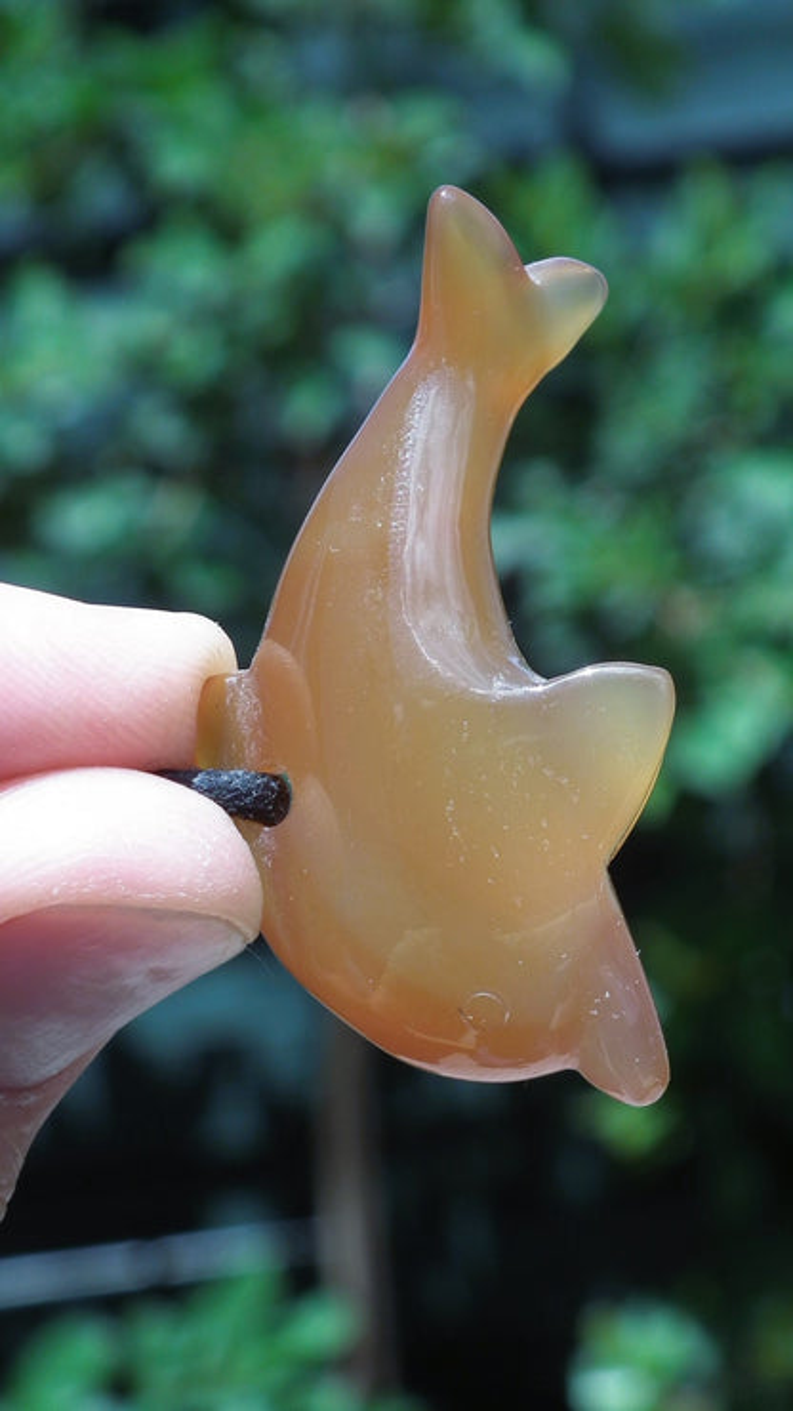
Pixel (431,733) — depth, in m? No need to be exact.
Maybe 0.13 metres.

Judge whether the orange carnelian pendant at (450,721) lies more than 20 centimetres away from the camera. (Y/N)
N

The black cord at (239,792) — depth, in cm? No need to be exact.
Depth: 13 centimetres.

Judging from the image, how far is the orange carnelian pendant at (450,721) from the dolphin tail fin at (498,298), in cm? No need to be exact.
Around 2 centimetres.

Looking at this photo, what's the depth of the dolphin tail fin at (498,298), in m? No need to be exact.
That's 0.13 metres.

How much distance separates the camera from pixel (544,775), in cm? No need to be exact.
Around 13 centimetres.

